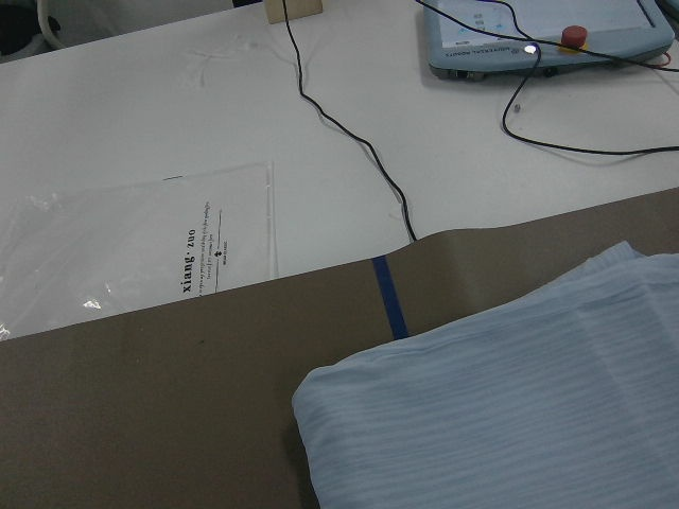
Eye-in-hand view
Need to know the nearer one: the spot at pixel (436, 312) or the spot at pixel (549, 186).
the spot at pixel (436, 312)

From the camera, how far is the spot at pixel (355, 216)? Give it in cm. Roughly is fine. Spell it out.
fifty-three centimetres

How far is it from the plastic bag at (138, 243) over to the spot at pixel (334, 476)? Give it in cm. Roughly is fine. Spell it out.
thirty-eight centimetres

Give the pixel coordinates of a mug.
mug not found

